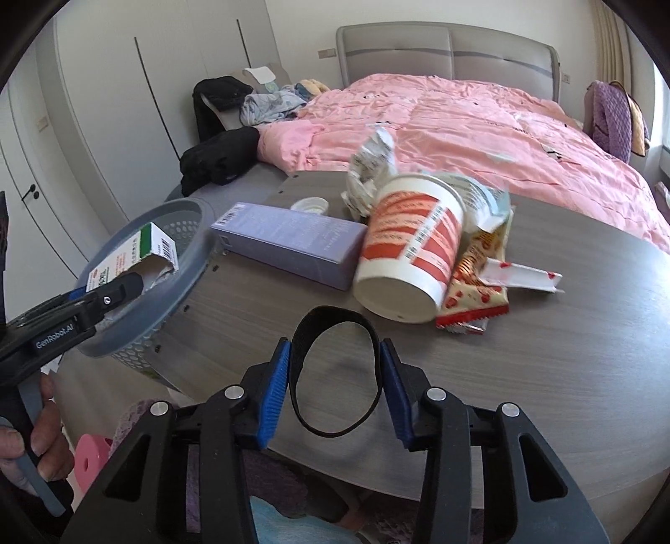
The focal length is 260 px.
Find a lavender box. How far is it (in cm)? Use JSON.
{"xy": [289, 243], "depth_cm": 19.0}
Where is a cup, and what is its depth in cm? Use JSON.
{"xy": [411, 251], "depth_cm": 13.1}
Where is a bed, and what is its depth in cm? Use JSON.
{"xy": [482, 121], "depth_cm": 66.8}
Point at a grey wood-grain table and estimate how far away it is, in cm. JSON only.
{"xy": [545, 356], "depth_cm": 12.6}
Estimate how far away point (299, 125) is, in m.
0.681
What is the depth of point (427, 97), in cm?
107.5
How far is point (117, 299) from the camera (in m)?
0.123
